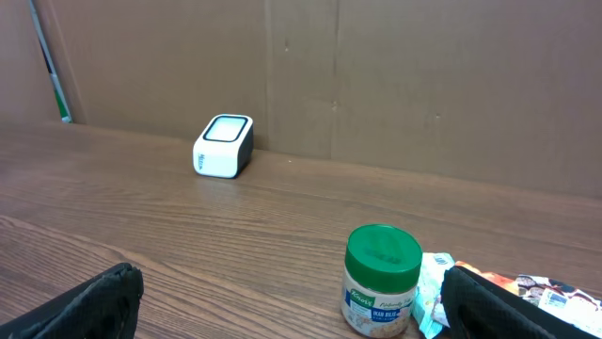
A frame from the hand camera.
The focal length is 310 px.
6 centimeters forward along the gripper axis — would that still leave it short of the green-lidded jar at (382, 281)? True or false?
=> true
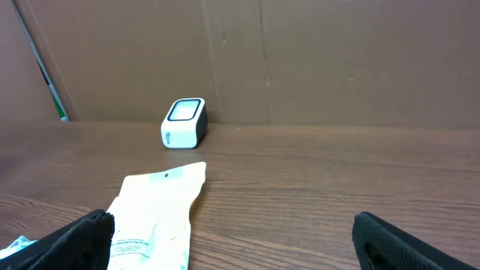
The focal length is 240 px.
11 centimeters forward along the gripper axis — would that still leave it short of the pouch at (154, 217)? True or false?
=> true
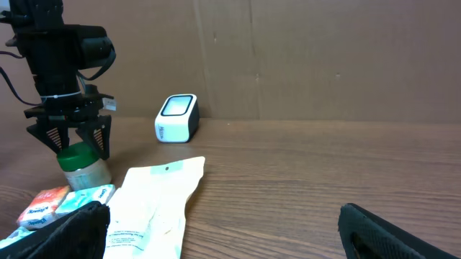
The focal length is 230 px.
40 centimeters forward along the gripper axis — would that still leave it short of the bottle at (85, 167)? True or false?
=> false
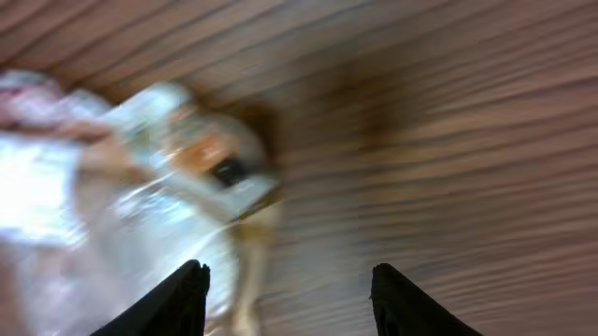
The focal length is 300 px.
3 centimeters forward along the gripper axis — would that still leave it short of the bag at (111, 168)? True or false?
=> true
